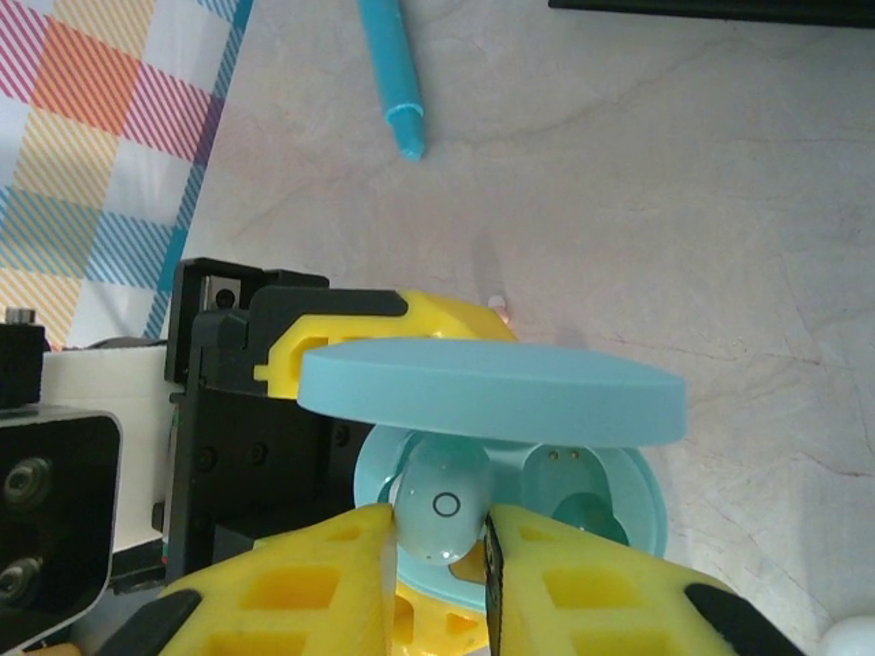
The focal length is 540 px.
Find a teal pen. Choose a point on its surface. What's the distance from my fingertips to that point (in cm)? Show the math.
Where the fingertips would meet: at (439, 532), depth ≈ 9.3 cm
Teal pen: at (397, 71), depth ≈ 42.0 cm
Ahead = object depth - fingertip depth = 42.0 - 9.3 = 32.7 cm
Right of the fingertips ≈ -2.8 cm
Down from the fingertips ≈ -23.8 cm
Total distance = sqrt(ahead^2 + right^2 + down^2) = sqrt(32.7^2 + (-2.8)^2 + (-23.8)^2) = 40.5 cm
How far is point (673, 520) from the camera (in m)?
0.297
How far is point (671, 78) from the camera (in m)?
0.319
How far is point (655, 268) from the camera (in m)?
0.315
